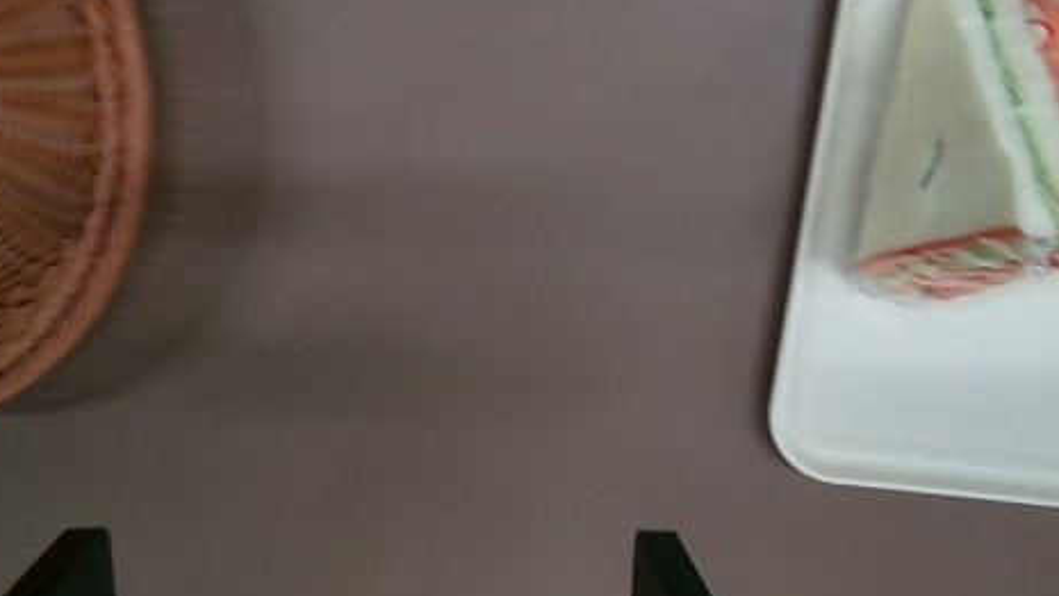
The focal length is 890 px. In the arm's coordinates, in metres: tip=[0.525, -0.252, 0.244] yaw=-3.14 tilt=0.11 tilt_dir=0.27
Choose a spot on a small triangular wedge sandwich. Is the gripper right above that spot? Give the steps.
Small triangular wedge sandwich: at (1003, 178)
Spot straight below the gripper: (475, 270)
Error right in the image ~ 0.176 m
Error up in the image ~ 0.052 m
Image right, in the arm's axes = (cos(yaw), sin(yaw)) = (cos(-3.14), sin(-3.14)) = (-1.000, -0.002)
Image up, in the arm's axes = (-sin(yaw), cos(yaw)) = (0.002, -1.000)
Move = error right * image right + error up * image up = 0.176 * (-1.000, -0.002) + 0.052 * (0.002, -1.000) = (-0.176, -0.052) m
New position = tip + move = (0.525, -0.252) + (-0.176, -0.052) = (0.349, -0.304) m
Length of the move = sqrt((-0.176)**2 + (-0.052)**2) = 0.184 m
Lined up (within 0.02 m)? 0.184 >= 0.02, so no
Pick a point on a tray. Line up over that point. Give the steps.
Tray: at (1019, 394)
Spot straight below the gripper: (475, 270)
Error right in the image ~ 0.241 m
Error up in the image ~ -0.053 m
Image right, in the arm's axes = (cos(yaw), sin(yaw)) = (cos(-3.14), sin(-3.14)) = (-1.000, -0.002)
Image up, in the arm's axes = (-sin(yaw), cos(yaw)) = (0.002, -1.000)
Move = error right * image right + error up * image up = 0.241 * (-1.000, -0.002) + (-0.053) * (0.002, -1.000) = (-0.241, 0.053) m
New position = tip + move = (0.525, -0.252) + (-0.241, 0.053) = (0.284, -0.199) m
Length of the move = sqrt((-0.241)**2 + 0.053**2) = 0.247 m
Lined up before the move (within 0.02 m)? 0.247 >= 0.02, so no
